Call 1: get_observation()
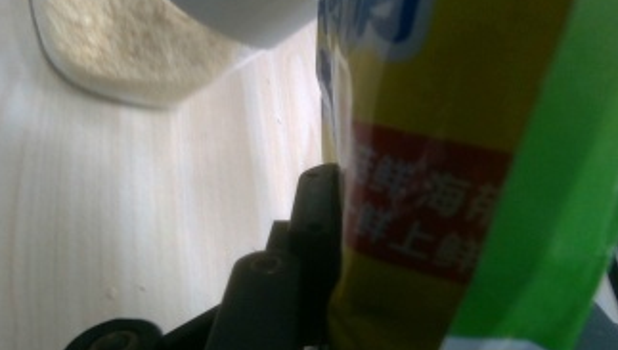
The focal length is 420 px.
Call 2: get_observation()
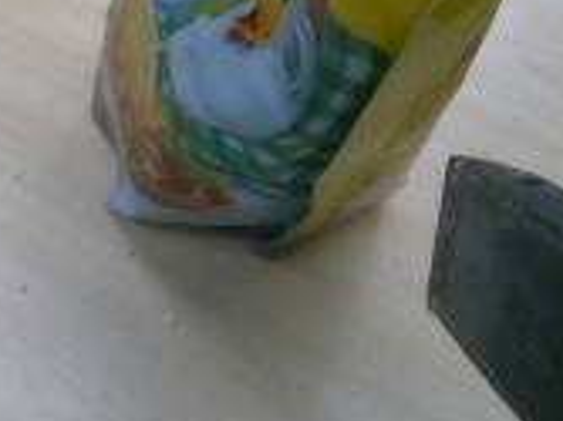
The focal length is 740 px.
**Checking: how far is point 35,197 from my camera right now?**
18.9 cm

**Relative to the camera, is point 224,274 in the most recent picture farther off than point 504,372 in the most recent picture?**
Yes

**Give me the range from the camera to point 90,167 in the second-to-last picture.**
17.4 cm

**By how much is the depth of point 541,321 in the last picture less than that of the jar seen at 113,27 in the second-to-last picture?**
7.0 cm

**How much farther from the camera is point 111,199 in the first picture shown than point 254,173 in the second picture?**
2.7 cm

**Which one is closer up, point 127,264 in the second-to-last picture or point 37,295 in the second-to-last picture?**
Point 37,295 in the second-to-last picture

